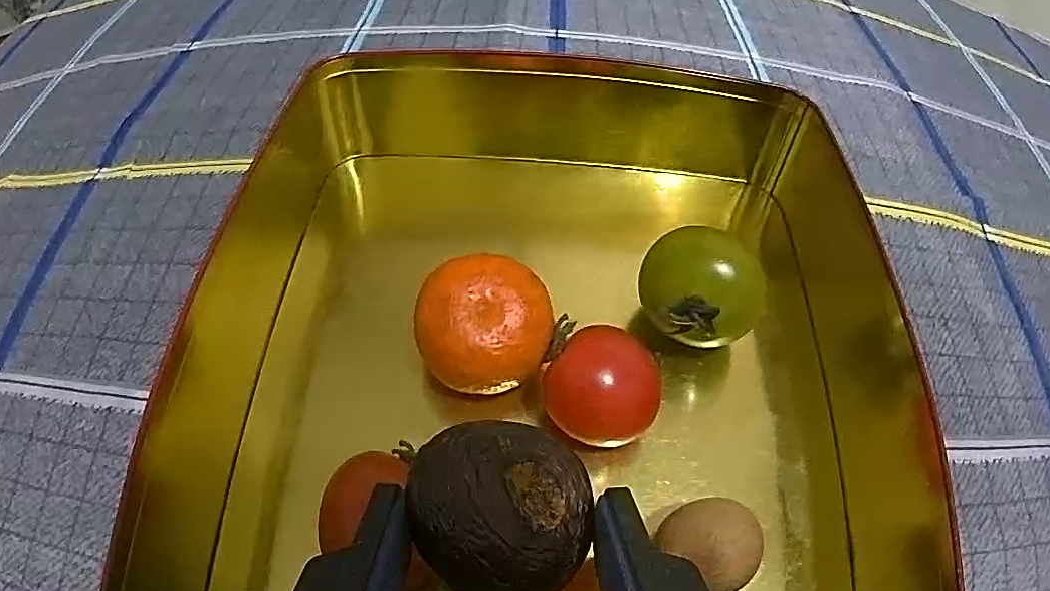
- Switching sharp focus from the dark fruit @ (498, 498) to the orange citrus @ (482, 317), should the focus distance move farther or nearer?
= farther
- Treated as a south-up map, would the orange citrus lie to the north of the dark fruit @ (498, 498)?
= no
